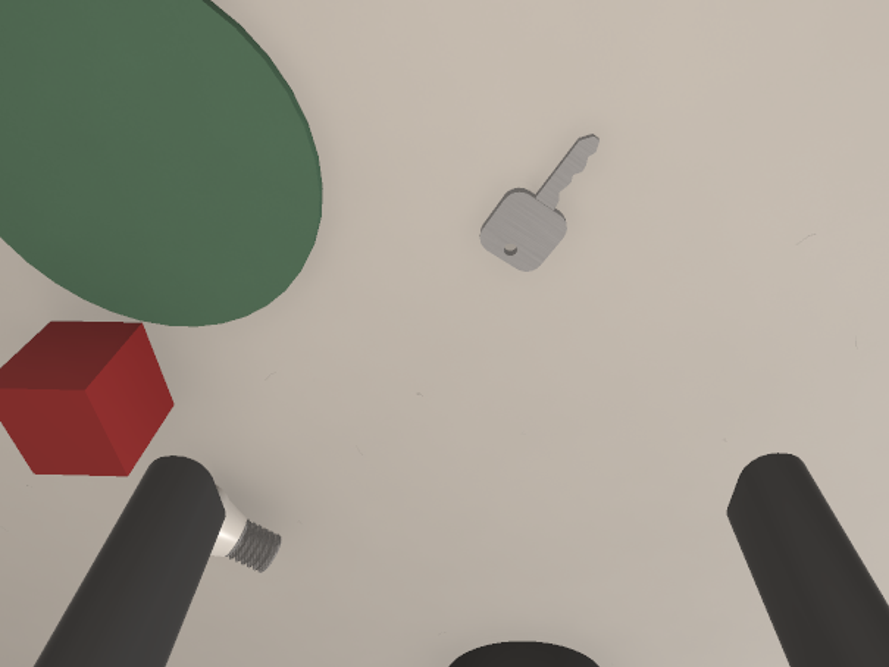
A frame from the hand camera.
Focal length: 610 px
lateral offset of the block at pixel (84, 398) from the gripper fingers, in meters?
left 0.114 m
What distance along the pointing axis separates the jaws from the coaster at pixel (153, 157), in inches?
3.2 in
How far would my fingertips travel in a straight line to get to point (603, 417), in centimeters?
10.9 cm
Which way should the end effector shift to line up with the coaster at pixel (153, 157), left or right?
left
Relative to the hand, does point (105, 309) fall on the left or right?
left
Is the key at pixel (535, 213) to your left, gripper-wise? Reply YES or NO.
NO
